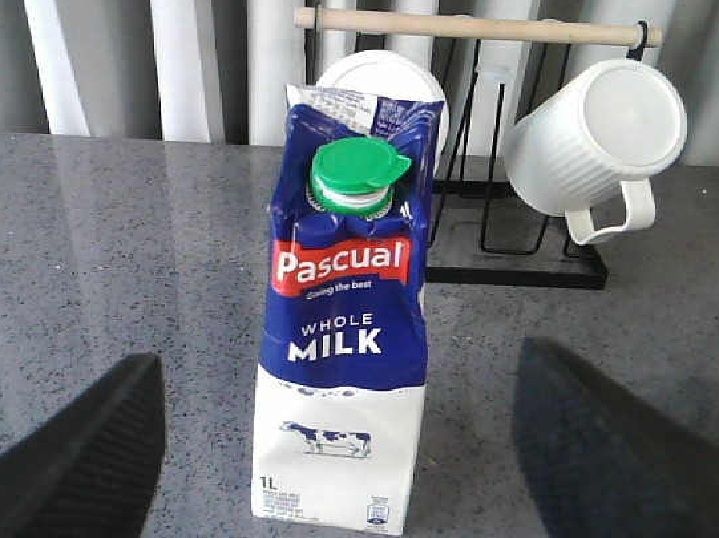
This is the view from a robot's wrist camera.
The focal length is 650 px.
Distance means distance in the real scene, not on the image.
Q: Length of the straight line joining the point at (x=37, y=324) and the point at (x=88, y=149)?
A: 23.0 cm.
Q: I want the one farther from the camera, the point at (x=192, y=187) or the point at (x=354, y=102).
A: The point at (x=192, y=187).
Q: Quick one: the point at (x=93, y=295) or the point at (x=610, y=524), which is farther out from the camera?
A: The point at (x=93, y=295).
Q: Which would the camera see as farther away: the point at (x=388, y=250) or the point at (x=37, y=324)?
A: The point at (x=37, y=324).
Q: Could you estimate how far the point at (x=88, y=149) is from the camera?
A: 59.0 cm.
